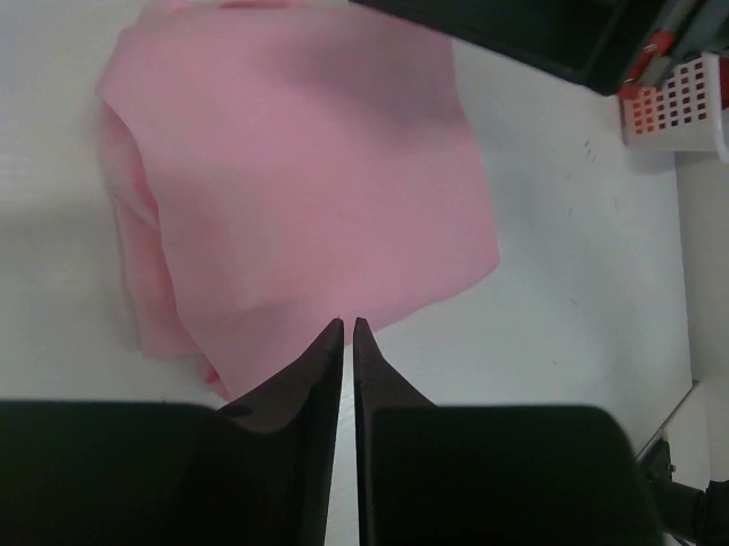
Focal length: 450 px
what's the real distance the folded light pink t-shirt at (295,172) to point (316,389)
(in centimeters)
14.8 cm.

what's the real distance point (75,85) to point (702,513)
(in centimeters)
70.0 cm.

what's the real distance point (587,67) to point (106,382)
(in centimeters)
22.9 cm.

what's the real distance point (443,382) to point (575,114)
(in centimeters)
34.7 cm.

Range to point (106,382)? (in centimeters)
20.0 cm.

camera to the folded light pink t-shirt at (295,172) distance pls
(in centimeters)
21.5 cm.

Determine whether point (587,67) is positioned farther from the camera than point (316,389). Yes or no?
Yes.

